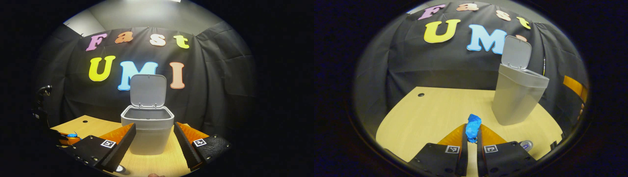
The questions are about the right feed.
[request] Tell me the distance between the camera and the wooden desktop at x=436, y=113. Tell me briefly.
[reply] Depth: 42.5 cm.
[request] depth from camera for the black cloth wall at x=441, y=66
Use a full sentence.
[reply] The camera is 60.3 cm from the black cloth wall at x=441, y=66.
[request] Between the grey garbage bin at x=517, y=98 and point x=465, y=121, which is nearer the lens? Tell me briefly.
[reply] The grey garbage bin at x=517, y=98 is the nearer one.
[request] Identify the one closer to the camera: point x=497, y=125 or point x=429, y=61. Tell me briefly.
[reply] The nearer one is point x=497, y=125.
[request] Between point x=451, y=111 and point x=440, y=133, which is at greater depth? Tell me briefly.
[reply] Probably point x=451, y=111.
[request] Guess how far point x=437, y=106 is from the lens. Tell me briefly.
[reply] Depth: 48.4 cm.
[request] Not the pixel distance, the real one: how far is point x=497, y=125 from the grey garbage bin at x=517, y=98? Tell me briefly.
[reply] My estimate is 21.4 cm.
